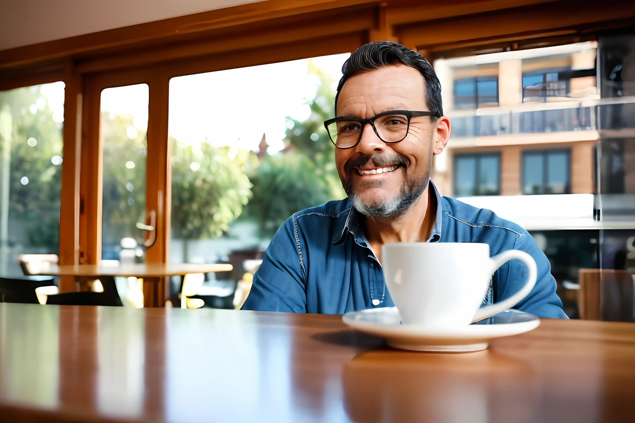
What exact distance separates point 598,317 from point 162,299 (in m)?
3.19

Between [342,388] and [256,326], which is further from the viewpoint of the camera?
[256,326]

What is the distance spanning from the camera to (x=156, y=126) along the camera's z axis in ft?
14.0

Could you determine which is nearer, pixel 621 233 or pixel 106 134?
pixel 621 233

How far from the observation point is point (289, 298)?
3.53 ft

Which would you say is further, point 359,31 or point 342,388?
point 359,31

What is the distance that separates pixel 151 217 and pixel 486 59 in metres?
2.87

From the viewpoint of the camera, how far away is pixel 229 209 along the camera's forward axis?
4.16m

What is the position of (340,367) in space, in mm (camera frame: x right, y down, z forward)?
(14, 96, 312)

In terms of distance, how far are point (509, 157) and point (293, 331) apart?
2.98m

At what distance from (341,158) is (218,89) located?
311 cm

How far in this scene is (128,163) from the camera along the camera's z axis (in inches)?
176

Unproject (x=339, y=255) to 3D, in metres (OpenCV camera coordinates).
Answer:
(0.05, 0.10, 1.16)

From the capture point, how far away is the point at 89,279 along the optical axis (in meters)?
3.41

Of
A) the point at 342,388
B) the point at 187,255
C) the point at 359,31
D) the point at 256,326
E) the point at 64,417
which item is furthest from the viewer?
the point at 187,255

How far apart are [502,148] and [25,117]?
4.36 metres

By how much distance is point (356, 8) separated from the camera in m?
3.29

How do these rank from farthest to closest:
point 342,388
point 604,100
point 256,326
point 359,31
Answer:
point 359,31
point 604,100
point 256,326
point 342,388

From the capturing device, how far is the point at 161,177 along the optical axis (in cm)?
426

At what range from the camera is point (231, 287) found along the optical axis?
13.4 ft

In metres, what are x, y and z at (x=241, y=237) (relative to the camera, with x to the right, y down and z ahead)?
(-0.62, 0.21, 4.11)

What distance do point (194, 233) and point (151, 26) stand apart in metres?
1.66

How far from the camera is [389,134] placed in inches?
47.3
